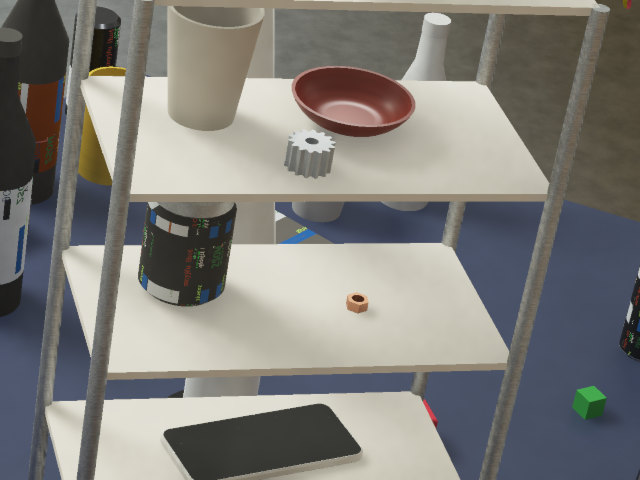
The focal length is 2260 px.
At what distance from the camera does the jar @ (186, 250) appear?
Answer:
1.74 metres
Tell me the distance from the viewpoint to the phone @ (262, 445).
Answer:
1.88 metres
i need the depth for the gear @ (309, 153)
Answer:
1.65 metres
